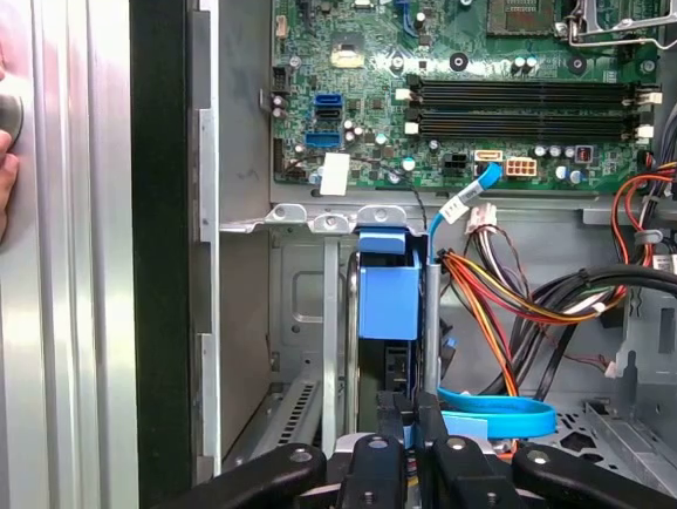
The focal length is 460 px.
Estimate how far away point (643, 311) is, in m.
0.26
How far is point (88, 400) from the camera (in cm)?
34.7
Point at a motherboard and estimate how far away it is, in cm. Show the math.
Position in the image: (425, 62)
Endpoints: (274, 65), (658, 70)
Span in the image = sqrt((658 - 274)^2 + (70 - 65)^2) = 384 px
Physical span: about 24.7 cm
Distance from the camera = focal length * physical span / span in the image = 460 * 24.7 / 384 = 29.6 cm
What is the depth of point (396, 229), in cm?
16.7
